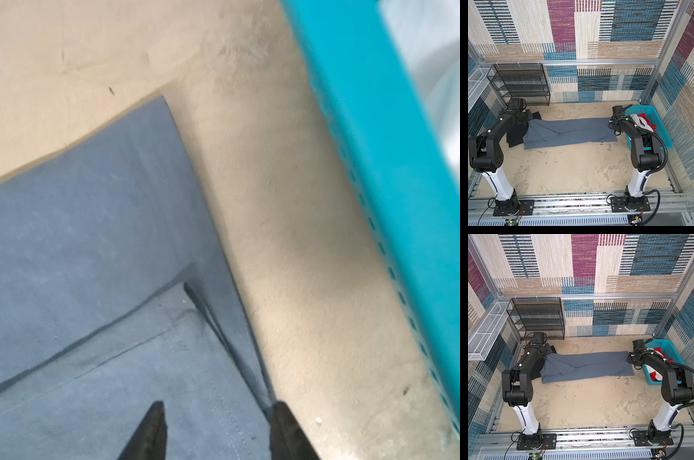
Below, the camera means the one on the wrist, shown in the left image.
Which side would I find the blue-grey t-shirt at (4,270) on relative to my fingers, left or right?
Left.
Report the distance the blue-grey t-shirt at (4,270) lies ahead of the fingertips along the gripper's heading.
About 89 mm.
